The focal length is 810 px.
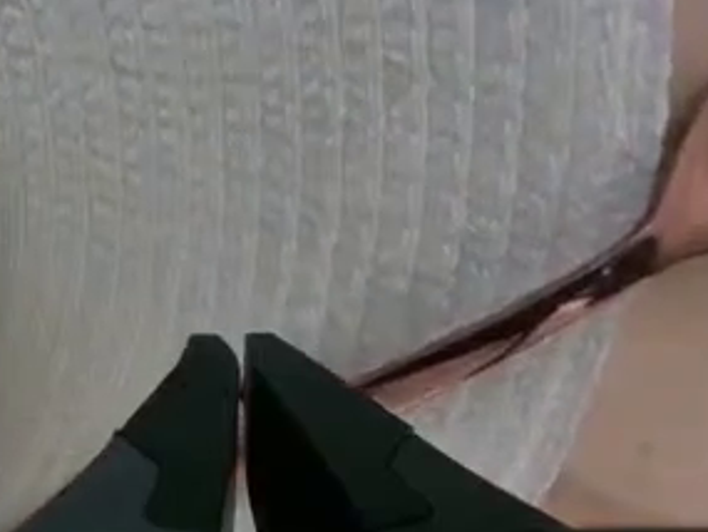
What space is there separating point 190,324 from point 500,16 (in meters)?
0.063

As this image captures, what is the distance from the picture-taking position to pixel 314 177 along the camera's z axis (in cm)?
11.6

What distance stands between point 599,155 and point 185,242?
58mm

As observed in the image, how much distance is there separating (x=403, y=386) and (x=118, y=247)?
49 millimetres

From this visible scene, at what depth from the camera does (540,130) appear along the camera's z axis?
0.111 meters

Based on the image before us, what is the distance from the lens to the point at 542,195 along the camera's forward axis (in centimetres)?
11.5

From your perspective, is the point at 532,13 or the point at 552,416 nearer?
the point at 532,13

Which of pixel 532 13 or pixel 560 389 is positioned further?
pixel 560 389

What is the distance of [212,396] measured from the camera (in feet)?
0.273

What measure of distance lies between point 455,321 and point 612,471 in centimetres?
3.3

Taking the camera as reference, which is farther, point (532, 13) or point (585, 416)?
point (585, 416)

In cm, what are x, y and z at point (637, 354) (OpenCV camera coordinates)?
(3.8, 1.2, 12.3)

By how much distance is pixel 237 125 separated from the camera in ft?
0.374

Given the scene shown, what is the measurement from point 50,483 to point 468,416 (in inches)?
2.96

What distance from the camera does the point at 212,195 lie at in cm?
11.8

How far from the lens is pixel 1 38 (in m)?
0.111

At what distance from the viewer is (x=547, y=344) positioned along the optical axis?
12.3 cm

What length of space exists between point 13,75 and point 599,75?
81mm

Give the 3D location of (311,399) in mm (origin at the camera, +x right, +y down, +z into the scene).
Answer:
(-5, 14, 85)

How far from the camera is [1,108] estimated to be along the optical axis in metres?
0.115

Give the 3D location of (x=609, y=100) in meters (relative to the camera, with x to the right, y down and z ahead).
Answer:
(0.031, -0.021, 0.109)
